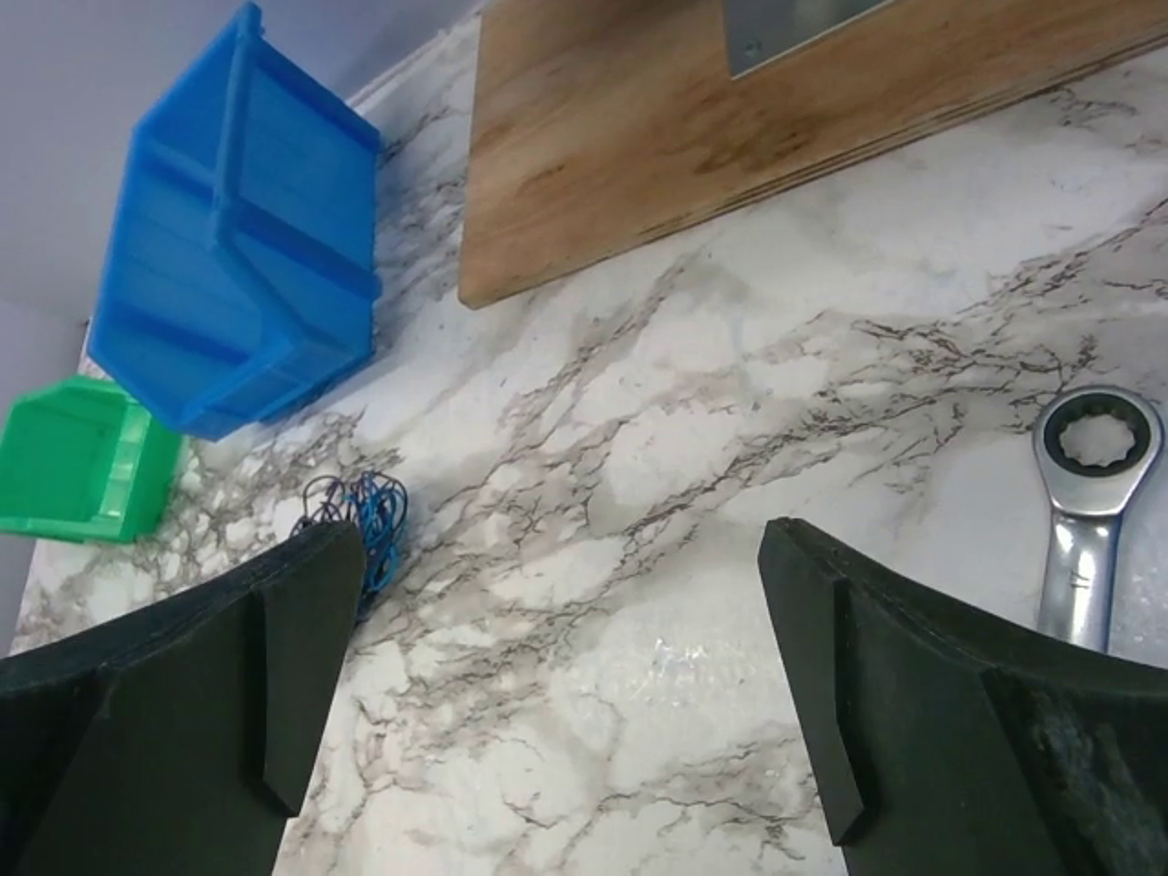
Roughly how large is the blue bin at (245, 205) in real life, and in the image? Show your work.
Real size ~ 25.6 cm
Opposite edges: (211, 439), (288, 61)
Size in the image = sqrt((288 - 211)**2 + (439 - 61)**2) = 386 px
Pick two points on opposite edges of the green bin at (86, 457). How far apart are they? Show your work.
Real size ~ 12.5 cm
Opposite edges: (76, 541), (99, 381)
Size in the image = sqrt((99 - 76)**2 + (541 - 381)**2) = 162 px
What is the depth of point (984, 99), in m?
0.262
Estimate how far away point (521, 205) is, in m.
0.393
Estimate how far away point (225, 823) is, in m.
0.093
